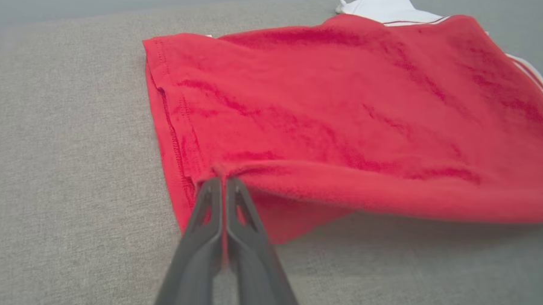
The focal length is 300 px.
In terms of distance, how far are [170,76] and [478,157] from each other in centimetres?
28.2

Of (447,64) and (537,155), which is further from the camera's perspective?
(447,64)

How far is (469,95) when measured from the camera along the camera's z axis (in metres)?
0.320

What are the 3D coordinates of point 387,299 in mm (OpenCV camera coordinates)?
(77, 98, 203)

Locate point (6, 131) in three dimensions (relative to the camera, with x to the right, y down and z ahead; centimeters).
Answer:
(-22.2, -1.8, 21.6)

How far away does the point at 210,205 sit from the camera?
8.7 cm

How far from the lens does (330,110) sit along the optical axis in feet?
0.901

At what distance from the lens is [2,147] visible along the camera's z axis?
0.207 meters

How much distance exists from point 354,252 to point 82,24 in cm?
38.1

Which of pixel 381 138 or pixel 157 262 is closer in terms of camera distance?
pixel 157 262

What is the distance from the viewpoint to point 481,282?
0.224m

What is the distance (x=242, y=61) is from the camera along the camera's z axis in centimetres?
29.7

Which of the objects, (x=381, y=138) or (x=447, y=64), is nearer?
(x=381, y=138)

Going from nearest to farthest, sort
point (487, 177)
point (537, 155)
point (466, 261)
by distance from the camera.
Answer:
point (466, 261) → point (487, 177) → point (537, 155)

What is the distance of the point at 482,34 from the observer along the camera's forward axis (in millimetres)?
360

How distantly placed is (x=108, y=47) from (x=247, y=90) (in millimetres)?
165

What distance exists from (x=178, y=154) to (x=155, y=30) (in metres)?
0.188

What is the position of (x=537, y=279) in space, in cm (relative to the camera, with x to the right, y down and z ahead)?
(19.9, 9.6, 23.6)

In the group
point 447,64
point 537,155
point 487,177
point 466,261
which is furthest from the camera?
point 447,64

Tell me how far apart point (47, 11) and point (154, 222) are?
59.1 centimetres

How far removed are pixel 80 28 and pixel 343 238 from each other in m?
0.360

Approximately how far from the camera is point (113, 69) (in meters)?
0.277

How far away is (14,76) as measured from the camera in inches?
10.12
